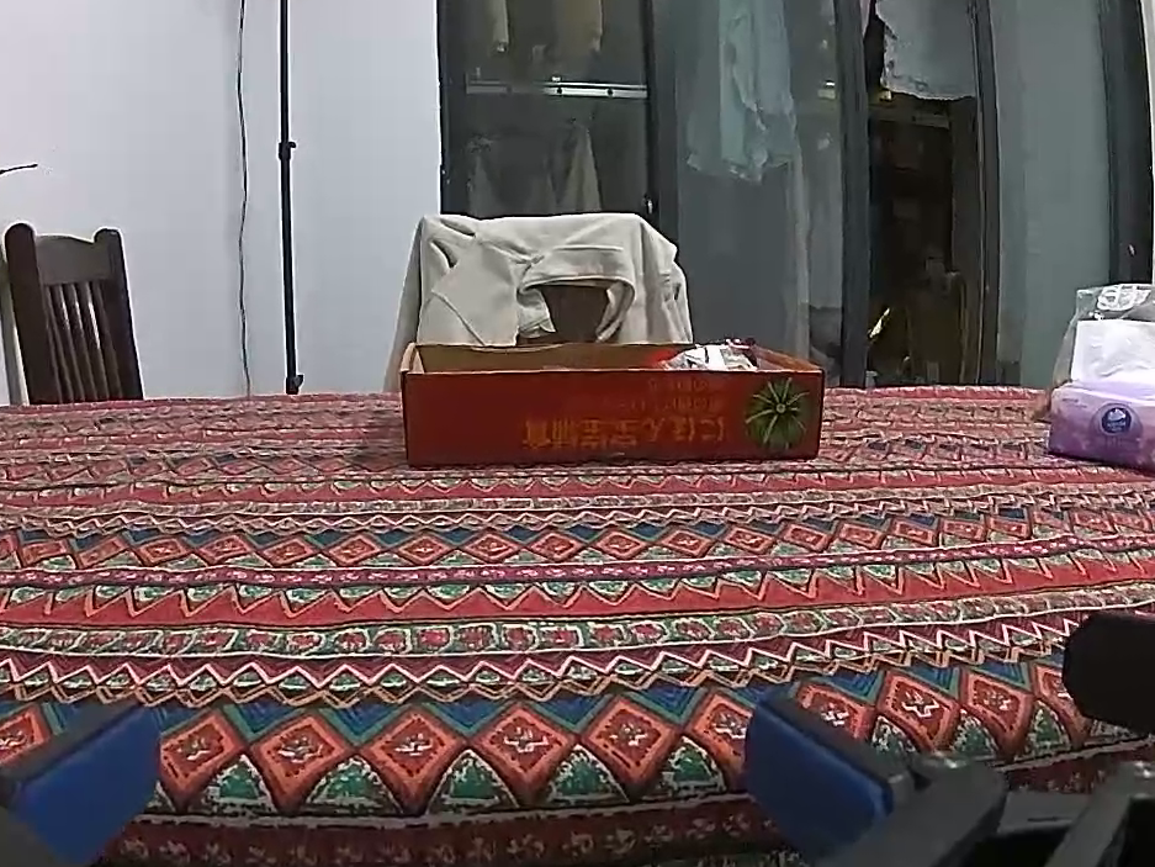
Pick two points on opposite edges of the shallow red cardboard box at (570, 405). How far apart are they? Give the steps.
Actual size ≈ 32.5 cm
Opposite edges: (402, 405), (821, 405)
Size in pixels = 821 − 402 = 419 px
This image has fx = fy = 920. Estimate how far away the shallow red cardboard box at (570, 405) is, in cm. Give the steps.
Depth = focal length × actual size / size in pixels = 920 × 32.5 / 419 = 71.4 cm
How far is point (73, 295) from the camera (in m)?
1.261
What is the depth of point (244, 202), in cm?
208.3
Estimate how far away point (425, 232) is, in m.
1.653
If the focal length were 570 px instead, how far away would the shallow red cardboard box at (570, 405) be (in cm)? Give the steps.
Depth = focal length × actual size / size in pixels = 570 × 32.5 / 419 = 44.2 cm
